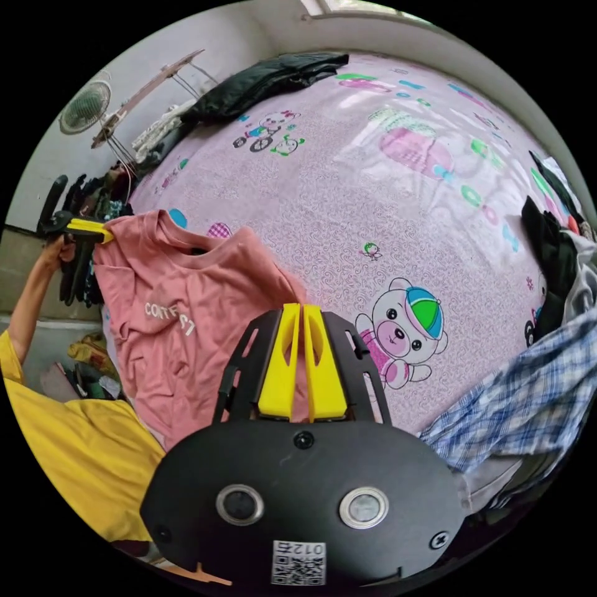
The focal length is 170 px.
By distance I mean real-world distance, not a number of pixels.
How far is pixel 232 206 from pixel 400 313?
28.3cm

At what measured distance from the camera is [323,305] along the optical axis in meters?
0.188

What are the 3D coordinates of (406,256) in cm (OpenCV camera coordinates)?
(11.7, -5.2, 16.7)

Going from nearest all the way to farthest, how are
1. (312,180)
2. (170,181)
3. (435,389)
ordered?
(435,389) < (312,180) < (170,181)

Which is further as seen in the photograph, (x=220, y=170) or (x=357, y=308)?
(x=220, y=170)

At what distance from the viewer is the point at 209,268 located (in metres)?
0.204

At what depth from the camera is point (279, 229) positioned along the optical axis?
0.210 metres

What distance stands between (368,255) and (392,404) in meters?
0.167

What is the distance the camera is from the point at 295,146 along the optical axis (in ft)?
0.756

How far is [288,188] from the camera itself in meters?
0.218

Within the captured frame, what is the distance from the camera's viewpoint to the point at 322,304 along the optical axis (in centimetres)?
18.8

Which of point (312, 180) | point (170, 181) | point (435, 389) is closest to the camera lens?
point (435, 389)

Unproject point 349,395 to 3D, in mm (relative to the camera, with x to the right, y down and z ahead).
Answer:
(20, 36, 63)

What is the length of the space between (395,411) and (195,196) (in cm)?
48.6

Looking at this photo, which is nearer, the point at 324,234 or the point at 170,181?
the point at 324,234

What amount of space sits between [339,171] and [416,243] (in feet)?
0.479

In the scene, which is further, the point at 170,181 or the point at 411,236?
the point at 170,181

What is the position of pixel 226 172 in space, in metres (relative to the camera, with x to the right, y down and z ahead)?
(-0.143, -0.254, 0.264)

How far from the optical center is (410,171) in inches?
6.98

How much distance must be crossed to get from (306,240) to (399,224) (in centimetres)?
11.3

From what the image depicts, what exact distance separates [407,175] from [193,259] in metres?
0.325

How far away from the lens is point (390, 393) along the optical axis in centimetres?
16.0

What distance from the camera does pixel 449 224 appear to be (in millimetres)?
160
